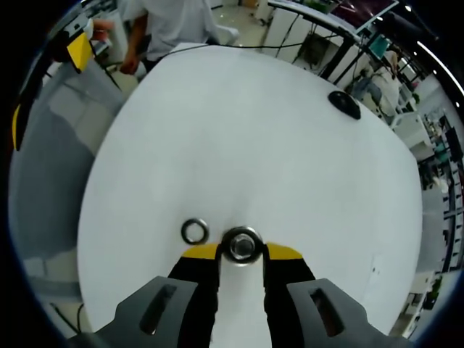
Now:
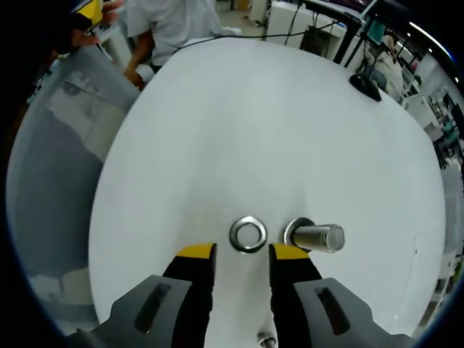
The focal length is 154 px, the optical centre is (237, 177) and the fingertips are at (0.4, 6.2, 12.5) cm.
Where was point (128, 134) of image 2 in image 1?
[118, 135]
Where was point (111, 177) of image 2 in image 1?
[101, 174]
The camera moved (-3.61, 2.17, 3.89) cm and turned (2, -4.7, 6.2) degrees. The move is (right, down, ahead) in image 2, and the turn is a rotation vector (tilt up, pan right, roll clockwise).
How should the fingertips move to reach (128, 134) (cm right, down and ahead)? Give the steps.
In image 1: (118, 135)
Lens distortion: too large to triangulate
Estimated depth ~ 17.2 cm
Right of the camera ~ -15.4 cm
Down from the camera ~ -6.0 cm
From the fingertips = (right, down, depth) - fingertips = (-15.4, -6.0, 17.2) - (0.4, 6.2, 12.5) = (-15.8, -12.2, 4.7) cm
Would closing now pinch that exact spot? no
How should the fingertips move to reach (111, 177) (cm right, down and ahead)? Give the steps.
In image 1: (101, 174)
Lens distortion: too large to triangulate
Estimated depth ~ 15.1 cm
Right of the camera ~ -16.5 cm
Down from the camera ~ 0.1 cm
From the fingertips = (right, down, depth) - fingertips = (-16.5, 0.1, 15.1) - (0.4, 6.2, 12.5) = (-16.9, -6.1, 2.6) cm
Would closing now pinch that exact spot? no
